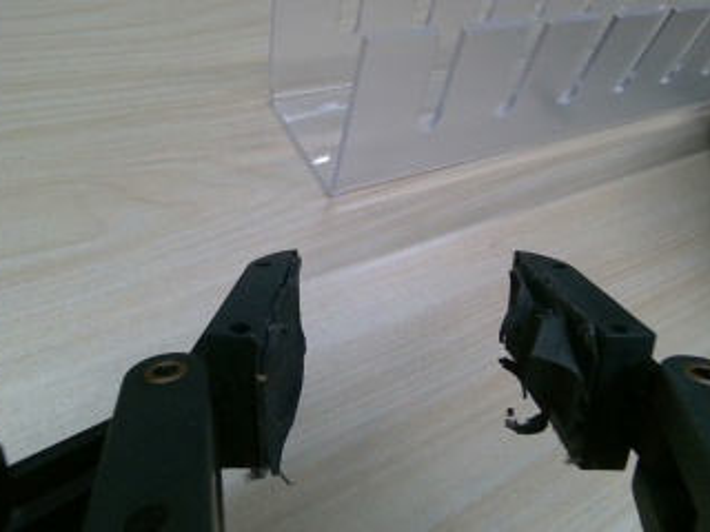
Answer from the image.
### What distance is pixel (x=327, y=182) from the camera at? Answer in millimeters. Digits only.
198

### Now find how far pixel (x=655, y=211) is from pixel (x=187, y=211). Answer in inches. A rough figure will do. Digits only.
8

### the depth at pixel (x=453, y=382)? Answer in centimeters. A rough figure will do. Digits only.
16

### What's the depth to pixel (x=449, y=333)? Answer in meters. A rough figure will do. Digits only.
0.17

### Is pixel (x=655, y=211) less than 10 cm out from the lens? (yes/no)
No

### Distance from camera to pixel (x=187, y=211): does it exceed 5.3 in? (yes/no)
Yes

